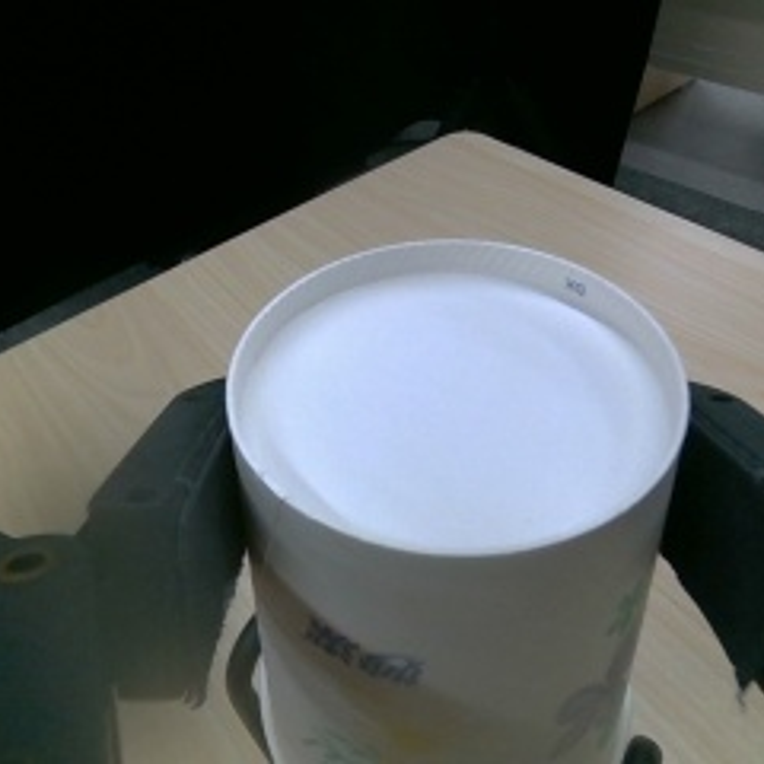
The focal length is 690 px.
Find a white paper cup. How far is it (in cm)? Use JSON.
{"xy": [459, 380], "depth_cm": 8.6}
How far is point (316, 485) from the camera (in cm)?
7.6
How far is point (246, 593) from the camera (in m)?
0.305
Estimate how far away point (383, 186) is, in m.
0.544
